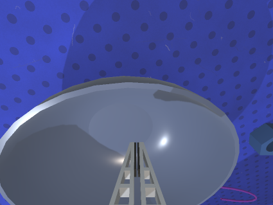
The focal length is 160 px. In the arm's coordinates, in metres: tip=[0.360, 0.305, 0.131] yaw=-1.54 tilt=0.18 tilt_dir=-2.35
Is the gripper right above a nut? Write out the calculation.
Nut: at (268, 135)
Spot straight below the gripper: (130, 112)
Error right in the image ≈ 0.171 m
Error up in the image ≈ -0.045 m
Image right, in the arm's axes = (cos(yaw), sin(yaw)) = (cos(-1.54), sin(-1.54)) = (0.031, -1.000)
Image up, in the arm's axes = (-sin(yaw), cos(yaw)) = (1.000, 0.031)
Move = error right × image right + error up × image up = 0.171 × (0.031, -1.000) + (-0.045) × (1.000, 0.031) = (-0.040, -0.172) m
New position = tip + move = (0.360, 0.305) + (-0.040, -0.172) = (0.320, 0.133) m
Length of the move = √((-0.040)² + (-0.172)²) = 0.177 m
Lined up (within 0.02 m)? 0.177 ≥ 0.02, so no
